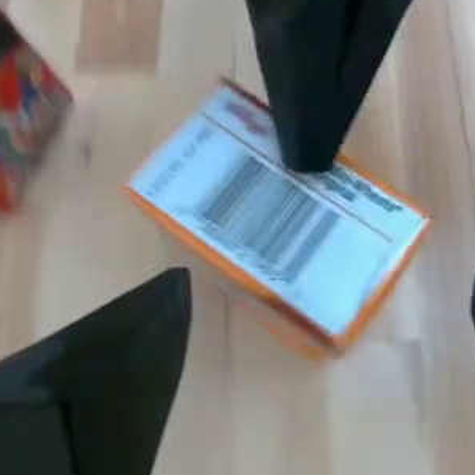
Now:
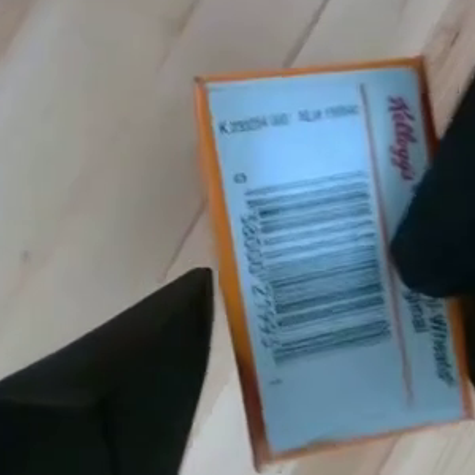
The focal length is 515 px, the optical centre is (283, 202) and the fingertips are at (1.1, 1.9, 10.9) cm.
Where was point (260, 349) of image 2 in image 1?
[272, 284]
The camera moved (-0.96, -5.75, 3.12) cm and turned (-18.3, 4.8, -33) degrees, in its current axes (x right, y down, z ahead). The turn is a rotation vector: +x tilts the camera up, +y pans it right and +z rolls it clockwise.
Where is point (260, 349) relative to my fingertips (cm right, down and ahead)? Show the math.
Match in image 1: (272, 284)
Lens distortion: small
With the camera's turn undone = (272, 284) rotated by (18.3, -4.8, 33) degrees = (234, 95)
Disparity in y = 95 - 349 = -254 px
Pixels from centre = 95 - 202 = -107 px
Depth = (focal length * move down - pixels from centre * move ahead) / disparity = (515 * (-5.75) - (-107) * 3.12) / (-254) = (-2961.25 - (-333.84)) / (-254) = -2627.41 / (-254) = 10.3 cm
Right of the camera = (x - centre x) * depth / focal length = (260 - 283) * 10.3 / 515 = -0.5 cm
Down from the camera = (y - centre y) * depth / focal length = (349 - 202) * 10.3 / 515 = 2.9 cm
Offset = (right, down, depth) - fingertips = (-0.5, 2.9, 10.3) - (1.1, 1.9, 10.9) = (-1.6, 1.0, -0.6) cm
Between the fingers? yes
